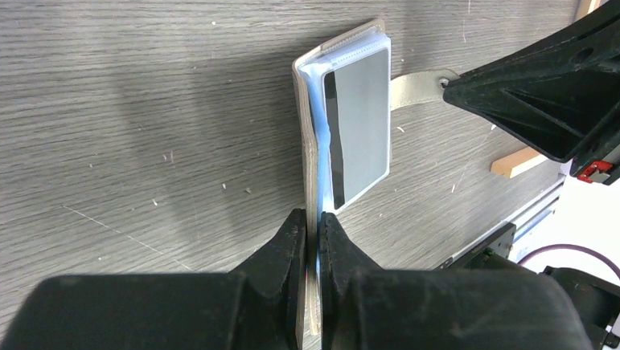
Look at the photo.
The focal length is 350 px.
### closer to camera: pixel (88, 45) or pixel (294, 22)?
Pixel (88, 45), by the look of it.

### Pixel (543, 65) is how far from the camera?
0.168m, roughly.

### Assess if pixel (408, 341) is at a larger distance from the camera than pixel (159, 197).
No.

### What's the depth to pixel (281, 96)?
Its depth is about 0.187m.

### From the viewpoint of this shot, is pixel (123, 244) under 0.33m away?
Yes.

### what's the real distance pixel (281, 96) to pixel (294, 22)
Approximately 0.038m.

